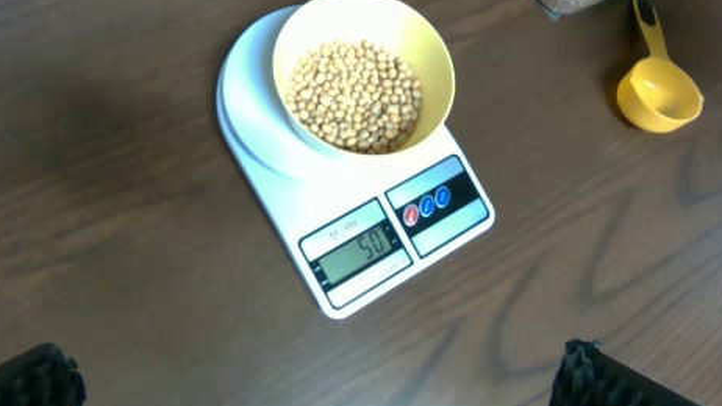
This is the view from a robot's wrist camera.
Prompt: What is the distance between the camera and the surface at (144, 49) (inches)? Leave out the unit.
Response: 15.1

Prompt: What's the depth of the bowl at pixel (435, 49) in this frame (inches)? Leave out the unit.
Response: 13.7

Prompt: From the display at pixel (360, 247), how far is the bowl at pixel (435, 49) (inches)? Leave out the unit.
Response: 5.7

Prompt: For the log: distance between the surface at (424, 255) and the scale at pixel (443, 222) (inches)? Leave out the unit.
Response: 1.1

